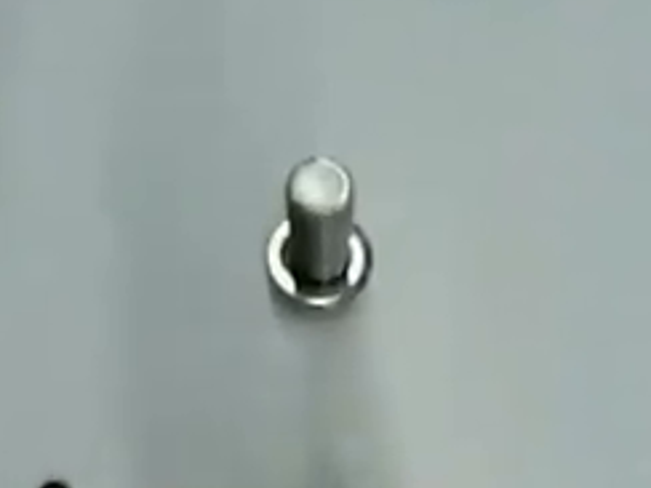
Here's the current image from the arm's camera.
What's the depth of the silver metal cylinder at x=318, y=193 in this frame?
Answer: Approx. 14.4 cm
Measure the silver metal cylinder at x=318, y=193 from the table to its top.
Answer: Approx. 6.6 cm
